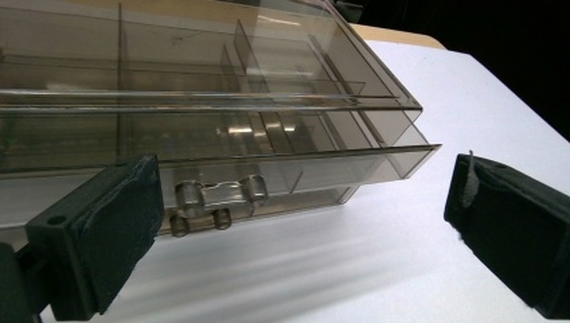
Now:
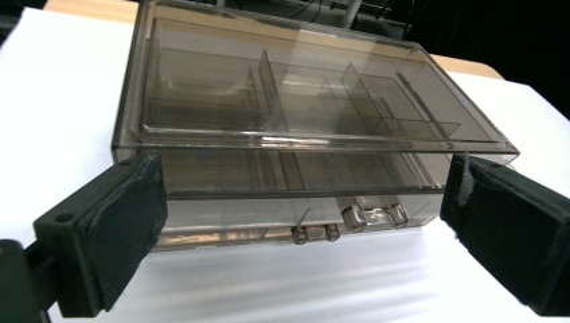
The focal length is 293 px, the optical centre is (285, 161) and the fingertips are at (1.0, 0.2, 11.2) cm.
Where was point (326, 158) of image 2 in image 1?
[173, 120]
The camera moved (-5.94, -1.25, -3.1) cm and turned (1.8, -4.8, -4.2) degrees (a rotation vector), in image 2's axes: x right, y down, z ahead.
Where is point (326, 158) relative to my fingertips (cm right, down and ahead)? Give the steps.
In image 1: (173, 120)
Lens distortion: small
Without the rotation = (173, 120) rotated by (-1.8, 4.8, 4.2) degrees = (204, 123)
Shift in x = 204 - 326 = -122 px
Pixels from centre = 204 - 285 = -81 px
Depth = (focal length × move right - pixels from centre × move ahead) / shift = (293 × (-5.94) - (-81) × (-3.1)) / (-122) = (-1740.42 - 251.1) / (-122) = -1991.52 / (-122) = 16.3 cm
Right of the camera = (x - centre x) × depth / focal length = (326 - 285) × 16.3 / 293 = 2.3 cm
Down from the camera = (y - centre y) × depth / focal length = (158 - 161) × 16.3 / 293 = -0.2 cm
From the fingertips = (right, down, depth) - fingertips = (2.3, -0.2, 16.3) - (1.0, 0.2, 11.2) = (1.3, -0.4, 5.1) cm
Is that point where the fingertips would close? no
